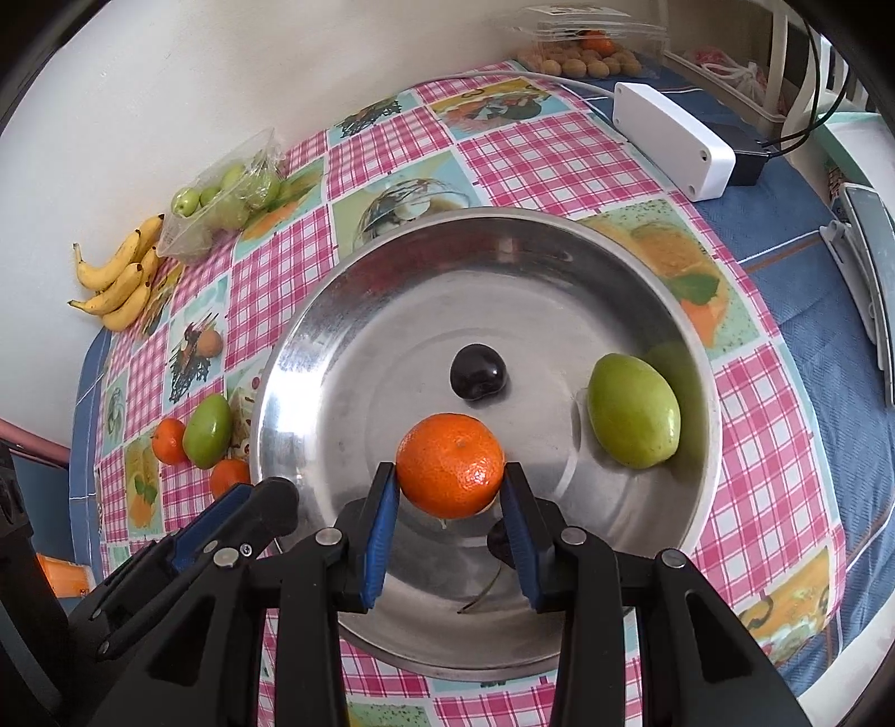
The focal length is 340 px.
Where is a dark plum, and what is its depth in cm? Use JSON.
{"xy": [476, 369], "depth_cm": 15.8}
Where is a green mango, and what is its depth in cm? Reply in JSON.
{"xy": [210, 428], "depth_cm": 19.9}
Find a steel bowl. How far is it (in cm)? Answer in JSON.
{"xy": [536, 286], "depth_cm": 18.0}
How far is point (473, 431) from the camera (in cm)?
11.2
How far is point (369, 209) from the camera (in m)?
0.248
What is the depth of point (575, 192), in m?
0.198
